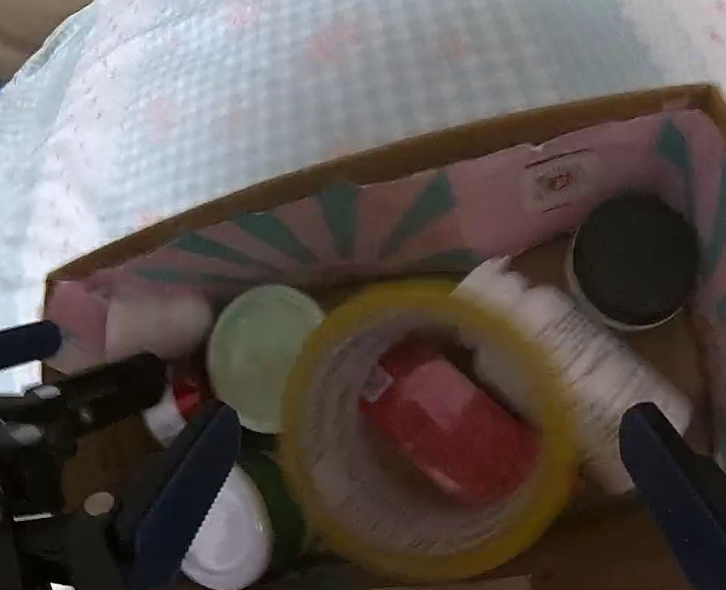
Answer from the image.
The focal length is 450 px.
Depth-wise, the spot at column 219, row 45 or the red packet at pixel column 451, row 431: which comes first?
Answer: The red packet at pixel column 451, row 431 is nearer the lens.
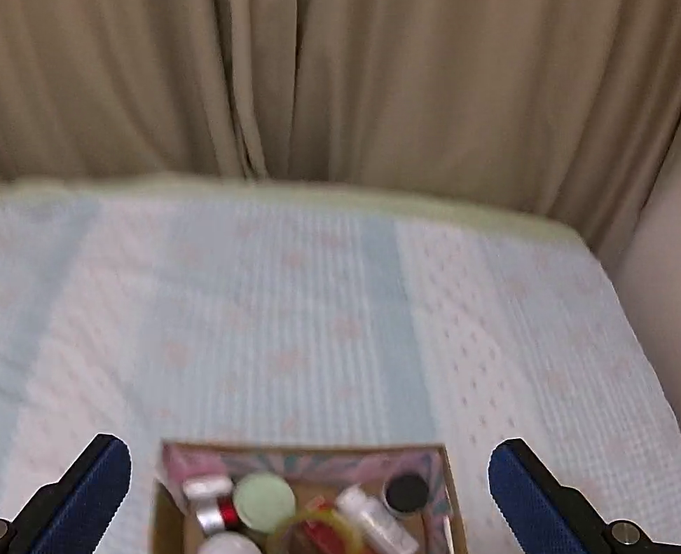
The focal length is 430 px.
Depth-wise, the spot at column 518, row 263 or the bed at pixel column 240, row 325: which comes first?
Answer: The bed at pixel column 240, row 325 is nearer the lens.
